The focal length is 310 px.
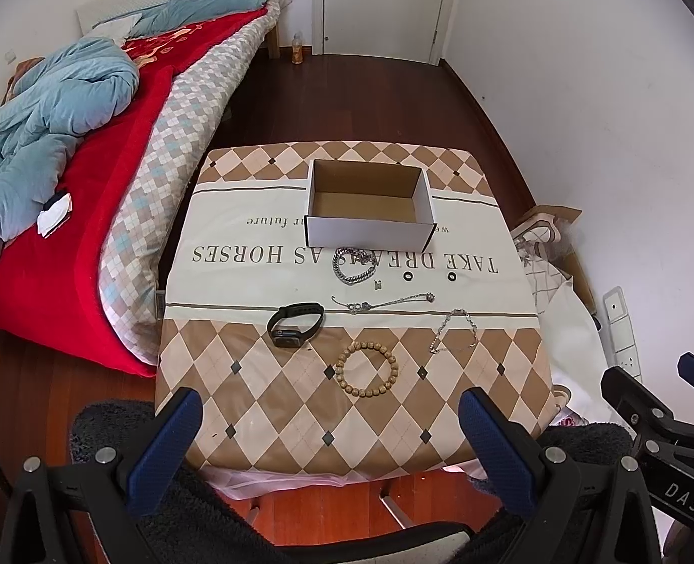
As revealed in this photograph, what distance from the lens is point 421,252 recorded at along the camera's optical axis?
0.467 metres

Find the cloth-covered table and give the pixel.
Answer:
(277, 409)

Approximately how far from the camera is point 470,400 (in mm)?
103

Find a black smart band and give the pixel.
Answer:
(295, 324)

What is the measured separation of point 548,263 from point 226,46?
137.0 centimetres

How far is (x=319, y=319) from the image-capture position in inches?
15.39

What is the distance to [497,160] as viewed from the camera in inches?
52.55

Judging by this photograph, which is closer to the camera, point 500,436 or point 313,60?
point 500,436

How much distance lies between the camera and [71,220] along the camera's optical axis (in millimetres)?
392

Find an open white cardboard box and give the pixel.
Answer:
(368, 213)

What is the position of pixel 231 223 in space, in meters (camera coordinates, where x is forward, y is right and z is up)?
(0.473, -0.187, 0.096)

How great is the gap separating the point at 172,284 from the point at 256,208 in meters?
0.186

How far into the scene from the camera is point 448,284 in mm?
449

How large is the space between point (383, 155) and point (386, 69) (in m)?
1.679

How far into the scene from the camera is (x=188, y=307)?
39.9cm

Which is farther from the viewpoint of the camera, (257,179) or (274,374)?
(257,179)

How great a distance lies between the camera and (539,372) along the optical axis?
0.391 meters

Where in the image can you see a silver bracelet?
[454,332]

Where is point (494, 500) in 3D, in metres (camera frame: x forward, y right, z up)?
(0.649, 0.439, -0.620)

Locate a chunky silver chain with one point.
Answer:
(353, 266)

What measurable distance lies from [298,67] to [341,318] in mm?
1980

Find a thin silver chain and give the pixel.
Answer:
[388, 303]
